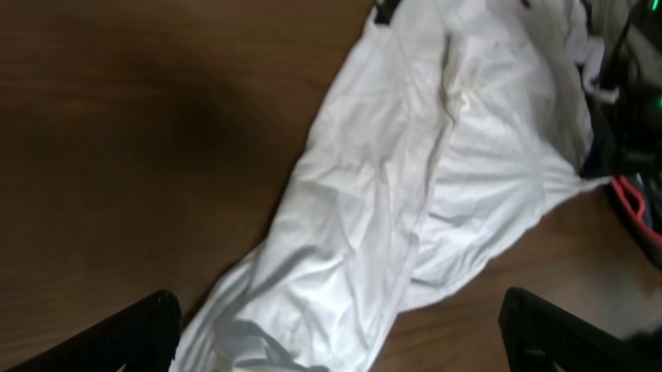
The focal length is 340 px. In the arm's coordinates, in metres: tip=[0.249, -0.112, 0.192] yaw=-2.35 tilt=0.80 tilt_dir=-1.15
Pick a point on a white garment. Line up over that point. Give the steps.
White garment: at (449, 138)
Spot straight below the gripper: (246, 288)
Gap right in the picture: about 0.215 m
Gap up in the picture: about 0.166 m
Picture right, in the arm's axes = (cos(yaw), sin(yaw)) = (cos(-2.35), sin(-2.35)) = (-0.703, -0.711)
Picture up, in the arm's axes = (-sin(yaw), cos(yaw)) = (0.711, -0.703)
Move = gap right * picture right + gap up * picture up = 0.215 * (-0.703, -0.711) + 0.166 * (0.711, -0.703) = (-0.033, -0.270) m
New position = tip + move = (0.249, -0.112) + (-0.033, -0.270) = (0.216, -0.382) m
Length of the move = sqrt((-0.033)^2 + (-0.270)^2) = 0.272 m
Already lined up (within 0.02 m)? 0.272 >= 0.02, so no
